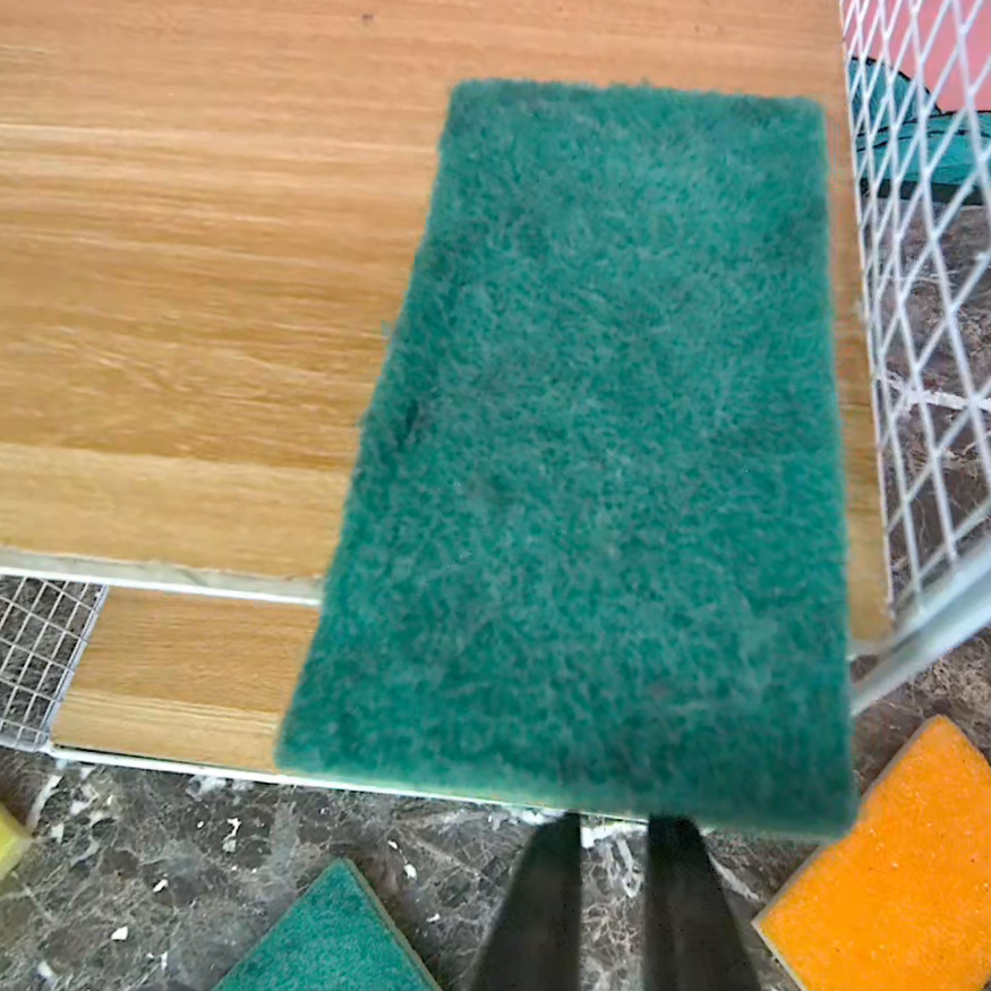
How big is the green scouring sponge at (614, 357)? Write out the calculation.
Physical size ~ 11.2 cm
Edge pixels: (562, 805), (646, 87)
Size in the image = sqrt((646 - 562)**2 + (805 - 87)**2) = 723 px
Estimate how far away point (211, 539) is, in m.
0.125
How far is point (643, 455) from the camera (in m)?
0.103
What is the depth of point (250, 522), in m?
0.126
